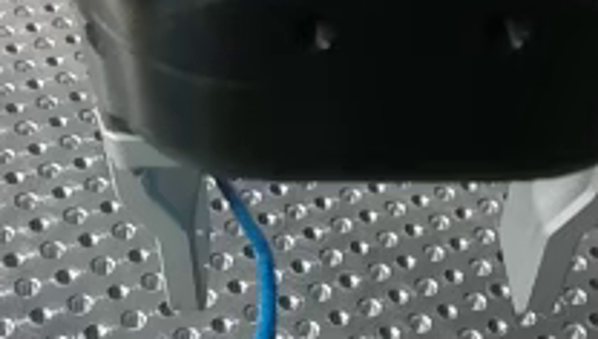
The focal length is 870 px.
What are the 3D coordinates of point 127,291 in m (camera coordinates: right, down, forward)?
(-0.063, 0.045, 0.318)

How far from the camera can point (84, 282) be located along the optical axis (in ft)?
1.040

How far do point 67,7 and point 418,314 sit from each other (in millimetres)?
241

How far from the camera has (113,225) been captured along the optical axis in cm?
34.2

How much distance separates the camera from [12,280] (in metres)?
0.312

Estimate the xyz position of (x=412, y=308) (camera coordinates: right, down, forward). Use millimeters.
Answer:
(44, 54, 337)

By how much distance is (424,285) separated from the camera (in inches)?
13.80

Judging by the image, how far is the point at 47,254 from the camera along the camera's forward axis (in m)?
0.328

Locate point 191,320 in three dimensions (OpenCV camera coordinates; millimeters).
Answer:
(-39, 55, 313)

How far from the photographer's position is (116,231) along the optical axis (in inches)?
13.46

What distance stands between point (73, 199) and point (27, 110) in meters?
0.059

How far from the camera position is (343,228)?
0.368 m

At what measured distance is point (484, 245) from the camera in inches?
14.61

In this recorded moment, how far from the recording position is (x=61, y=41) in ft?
1.396

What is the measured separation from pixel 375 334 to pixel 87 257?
11.2 cm

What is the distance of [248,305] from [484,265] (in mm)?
105
